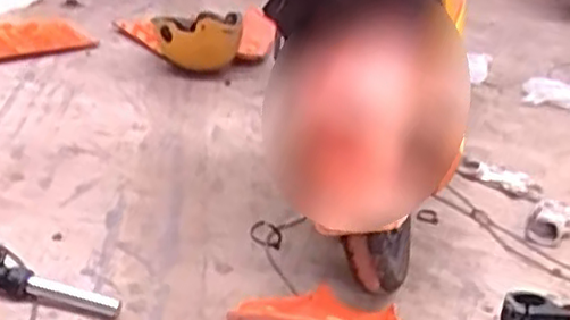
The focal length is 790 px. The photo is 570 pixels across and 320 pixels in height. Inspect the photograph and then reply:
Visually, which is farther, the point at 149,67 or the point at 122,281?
the point at 149,67

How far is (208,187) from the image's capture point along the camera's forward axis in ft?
4.972

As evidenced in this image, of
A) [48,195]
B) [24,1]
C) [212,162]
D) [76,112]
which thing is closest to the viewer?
[48,195]

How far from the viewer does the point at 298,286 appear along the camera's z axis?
48.16 inches

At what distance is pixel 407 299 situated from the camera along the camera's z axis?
1.248 metres

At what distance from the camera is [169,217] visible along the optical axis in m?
1.385

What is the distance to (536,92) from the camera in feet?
8.067

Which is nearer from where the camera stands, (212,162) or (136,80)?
(212,162)

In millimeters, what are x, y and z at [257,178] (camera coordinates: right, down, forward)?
(-53, 36, 1490)

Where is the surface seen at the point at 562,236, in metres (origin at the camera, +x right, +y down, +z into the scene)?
(0.540, 0.150, 1.551)

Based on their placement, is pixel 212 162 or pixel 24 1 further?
pixel 24 1

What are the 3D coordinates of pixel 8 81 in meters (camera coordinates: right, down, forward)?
(-0.673, -0.192, 1.901)

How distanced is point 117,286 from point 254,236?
0.273 m

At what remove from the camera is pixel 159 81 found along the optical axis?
77.43 inches

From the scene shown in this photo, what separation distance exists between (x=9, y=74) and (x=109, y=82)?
0.246m

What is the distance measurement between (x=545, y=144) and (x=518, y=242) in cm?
114.7

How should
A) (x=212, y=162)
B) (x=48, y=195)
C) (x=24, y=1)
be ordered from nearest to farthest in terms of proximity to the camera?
(x=48, y=195), (x=212, y=162), (x=24, y=1)

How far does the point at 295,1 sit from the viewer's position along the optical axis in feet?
3.540

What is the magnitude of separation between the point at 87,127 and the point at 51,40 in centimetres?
53.8

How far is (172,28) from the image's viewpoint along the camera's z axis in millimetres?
2008

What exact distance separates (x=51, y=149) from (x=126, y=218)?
1.067 ft

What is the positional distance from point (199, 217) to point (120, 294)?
28.2 centimetres

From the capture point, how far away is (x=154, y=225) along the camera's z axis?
1362mm
